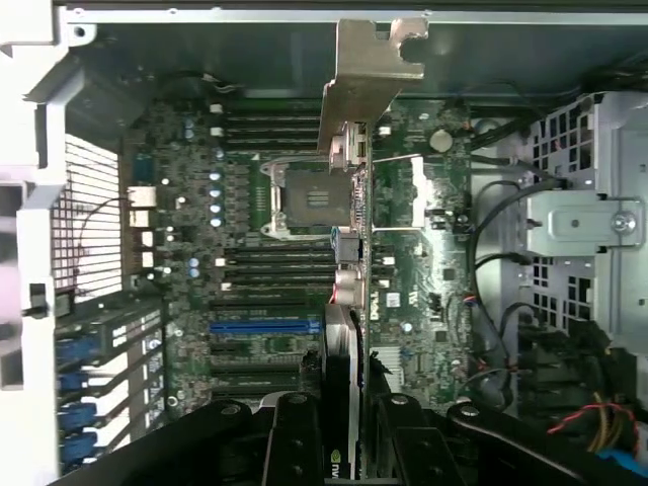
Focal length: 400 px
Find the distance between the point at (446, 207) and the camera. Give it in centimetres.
Roughly 36.7 cm.

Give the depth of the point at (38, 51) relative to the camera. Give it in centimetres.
Roughly 21.2 cm.

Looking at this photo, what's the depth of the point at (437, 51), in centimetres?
The point at (437, 51) sits about 26.6 cm away.

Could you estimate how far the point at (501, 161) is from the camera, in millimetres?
It's 385 mm away.

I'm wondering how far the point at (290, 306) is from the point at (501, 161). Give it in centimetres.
Close to 24.6 cm.

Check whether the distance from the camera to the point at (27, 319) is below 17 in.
yep

